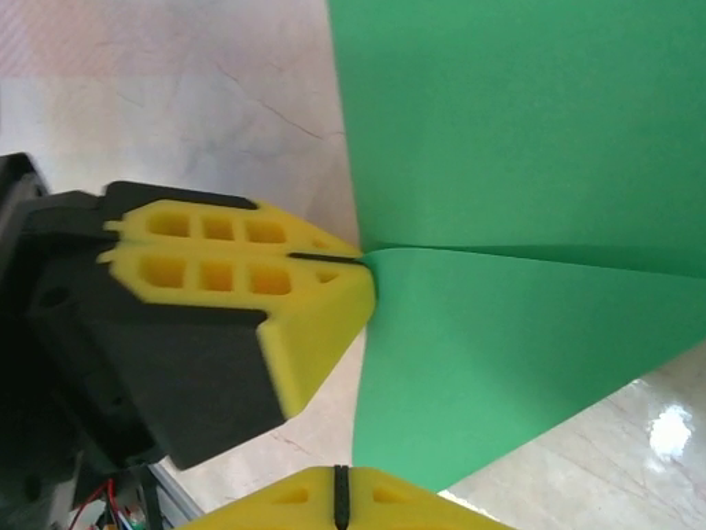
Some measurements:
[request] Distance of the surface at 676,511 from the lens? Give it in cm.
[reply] It's about 9.9 cm away.
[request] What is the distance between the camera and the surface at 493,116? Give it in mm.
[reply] Around 112 mm.
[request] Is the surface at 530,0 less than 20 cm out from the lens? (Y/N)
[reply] Y
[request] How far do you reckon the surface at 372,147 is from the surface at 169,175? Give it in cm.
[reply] Roughly 12.7 cm in a straight line.
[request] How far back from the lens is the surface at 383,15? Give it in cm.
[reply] I'd estimate 12.7 cm.
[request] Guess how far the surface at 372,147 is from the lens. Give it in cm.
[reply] I'd estimate 13.8 cm.
